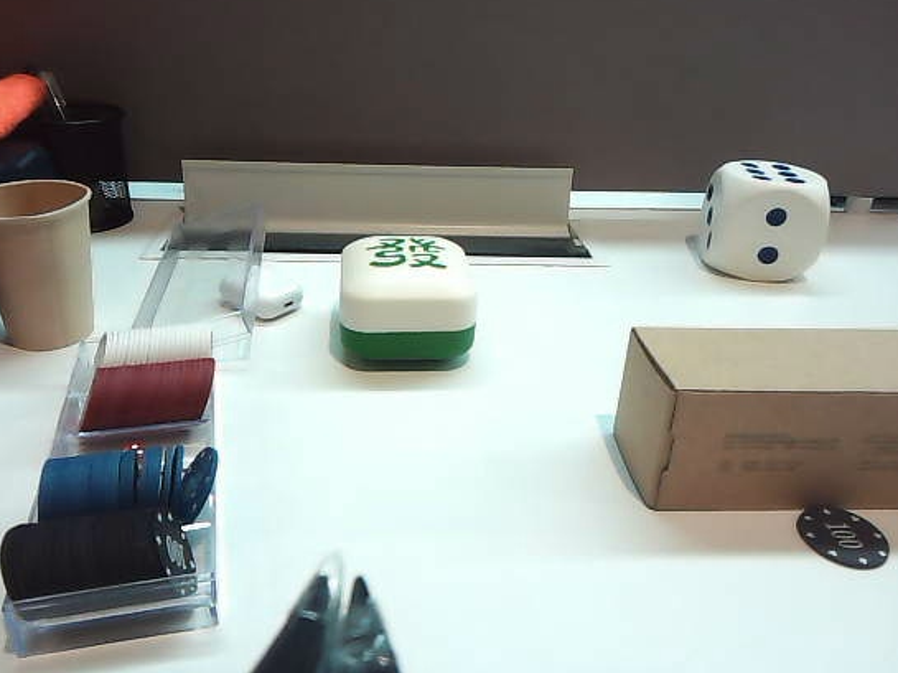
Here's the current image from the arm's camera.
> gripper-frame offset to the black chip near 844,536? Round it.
Right by 21cm / down by 18cm / forward by 19cm.
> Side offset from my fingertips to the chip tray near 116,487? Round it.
Left by 11cm.
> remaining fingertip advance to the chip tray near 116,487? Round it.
17cm.
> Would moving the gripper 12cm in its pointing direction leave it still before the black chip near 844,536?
Yes.
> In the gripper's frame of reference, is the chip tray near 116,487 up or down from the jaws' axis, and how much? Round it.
Down by 13cm.
